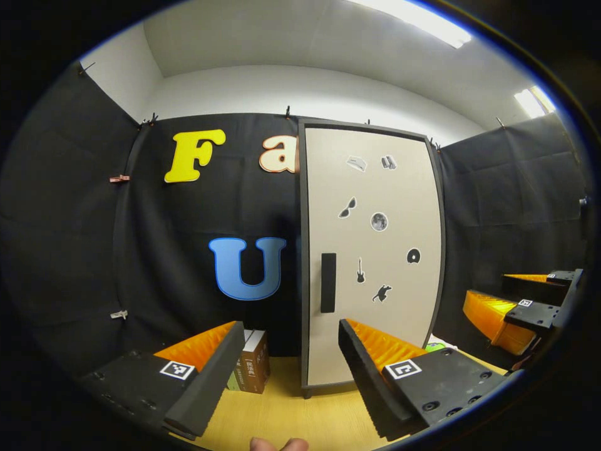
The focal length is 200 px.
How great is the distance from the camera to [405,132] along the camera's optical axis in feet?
1.577

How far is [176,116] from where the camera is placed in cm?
82.1

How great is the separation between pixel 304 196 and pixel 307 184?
33 mm

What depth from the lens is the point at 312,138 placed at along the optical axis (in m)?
0.457

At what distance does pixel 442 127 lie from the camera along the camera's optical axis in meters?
1.108

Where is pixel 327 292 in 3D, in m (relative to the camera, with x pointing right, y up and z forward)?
(0.058, -0.157, 0.392)

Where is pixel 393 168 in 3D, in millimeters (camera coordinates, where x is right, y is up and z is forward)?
(243, 168, 461)

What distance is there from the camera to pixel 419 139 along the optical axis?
48.0cm

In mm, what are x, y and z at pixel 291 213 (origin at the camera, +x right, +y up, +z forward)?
(-40, 58, 884)

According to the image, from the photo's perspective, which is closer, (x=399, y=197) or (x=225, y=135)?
(x=399, y=197)

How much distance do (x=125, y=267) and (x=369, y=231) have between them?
1.018m

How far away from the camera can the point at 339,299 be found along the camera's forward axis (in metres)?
0.421

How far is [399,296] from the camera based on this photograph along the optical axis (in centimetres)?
43.1

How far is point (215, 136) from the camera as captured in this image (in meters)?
0.853

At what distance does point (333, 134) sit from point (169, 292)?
3.101 feet

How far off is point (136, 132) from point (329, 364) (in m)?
1.468

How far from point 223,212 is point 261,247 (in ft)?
0.800

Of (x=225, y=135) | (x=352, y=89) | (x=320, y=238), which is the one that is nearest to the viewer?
(x=320, y=238)

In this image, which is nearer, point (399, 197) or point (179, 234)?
point (399, 197)

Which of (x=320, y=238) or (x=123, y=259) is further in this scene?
(x=123, y=259)

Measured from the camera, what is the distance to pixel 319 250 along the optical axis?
1.407 feet

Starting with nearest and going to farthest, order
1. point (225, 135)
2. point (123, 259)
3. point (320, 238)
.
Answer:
point (320, 238) < point (123, 259) < point (225, 135)

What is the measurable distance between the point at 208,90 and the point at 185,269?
3.918ft
